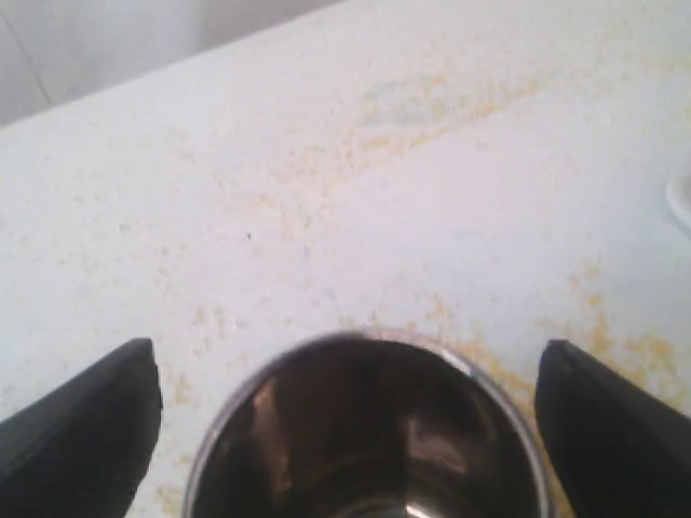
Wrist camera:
The camera is separated from the spot at pixel (151, 310) by 25 cm.
The camera is separated from the spot at pixel (343, 152) by 32 cm.
The camera is separated from the spot at pixel (439, 146) by 31 cm.
The camera is separated from the spot at pixel (92, 177) by 34 cm.
The camera is separated from the spot at pixel (150, 138) by 37 cm.
The camera is separated from the spot at pixel (642, 342) by 20 cm.
